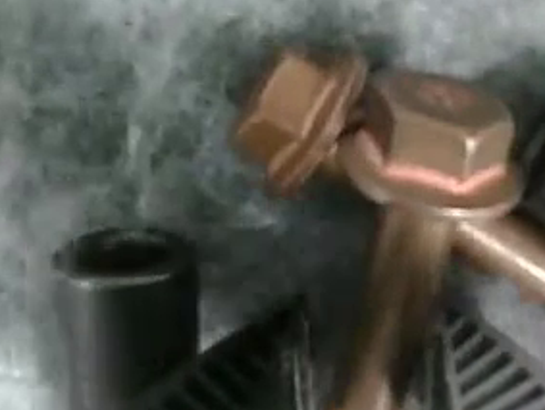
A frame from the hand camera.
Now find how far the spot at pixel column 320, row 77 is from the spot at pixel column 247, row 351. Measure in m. approximately 0.038 m
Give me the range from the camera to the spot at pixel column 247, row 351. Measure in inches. approximately 4.5 in
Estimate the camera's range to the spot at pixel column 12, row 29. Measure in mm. approximately 108 mm
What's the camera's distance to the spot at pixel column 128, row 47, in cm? approximately 10.8 cm
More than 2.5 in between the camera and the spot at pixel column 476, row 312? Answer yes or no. yes
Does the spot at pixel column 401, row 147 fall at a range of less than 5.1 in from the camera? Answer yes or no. yes
